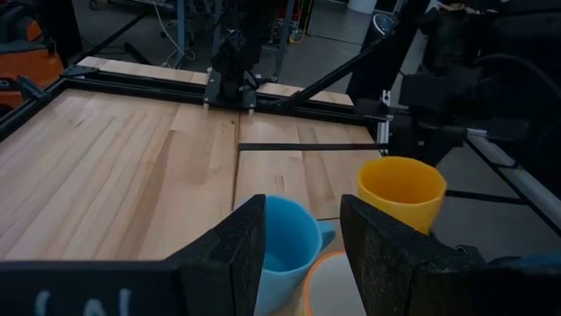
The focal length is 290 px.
Could you work out how far sideways the hand needs to shift to line up with the orange-yellow mug located at (399, 193)? Roughly is fine.
Answer:
right: 5 in
How far away along the pointing direction is the orange-yellow mug located at (399, 193) from the gripper fingertips? Roughly is fine.
Answer:
approximately 8 in
